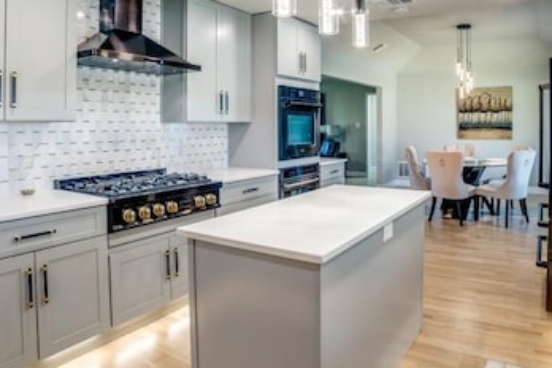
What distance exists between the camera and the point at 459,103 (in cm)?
850

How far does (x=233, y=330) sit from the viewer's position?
1918 millimetres

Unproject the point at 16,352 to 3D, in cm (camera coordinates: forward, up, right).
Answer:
(245, -83, -129)

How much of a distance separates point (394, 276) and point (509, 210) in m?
4.79

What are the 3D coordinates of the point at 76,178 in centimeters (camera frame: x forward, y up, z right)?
(324, 6, -139)

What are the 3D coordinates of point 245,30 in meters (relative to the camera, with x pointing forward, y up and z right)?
(4.26, 1.52, -0.30)

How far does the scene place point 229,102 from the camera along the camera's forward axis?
4.15 m

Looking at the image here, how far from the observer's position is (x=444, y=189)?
18.4ft

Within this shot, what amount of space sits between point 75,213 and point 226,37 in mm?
2186

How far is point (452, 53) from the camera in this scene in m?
7.73

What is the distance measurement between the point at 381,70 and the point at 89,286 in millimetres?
6786

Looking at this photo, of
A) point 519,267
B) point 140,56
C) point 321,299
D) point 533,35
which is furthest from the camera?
point 533,35

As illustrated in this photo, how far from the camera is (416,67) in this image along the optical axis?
28.4ft

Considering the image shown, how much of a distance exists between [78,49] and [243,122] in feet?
5.84

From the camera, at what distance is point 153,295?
313cm

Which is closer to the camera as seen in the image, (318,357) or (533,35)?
(318,357)

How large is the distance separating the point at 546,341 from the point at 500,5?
3.09 meters

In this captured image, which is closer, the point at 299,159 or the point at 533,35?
the point at 299,159

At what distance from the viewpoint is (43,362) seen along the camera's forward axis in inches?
103

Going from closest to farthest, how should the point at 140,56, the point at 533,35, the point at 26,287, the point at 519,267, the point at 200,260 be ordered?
the point at 200,260 → the point at 26,287 → the point at 140,56 → the point at 519,267 → the point at 533,35

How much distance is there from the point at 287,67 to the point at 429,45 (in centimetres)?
422

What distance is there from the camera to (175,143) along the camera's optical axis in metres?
4.03

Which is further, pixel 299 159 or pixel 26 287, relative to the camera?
pixel 299 159
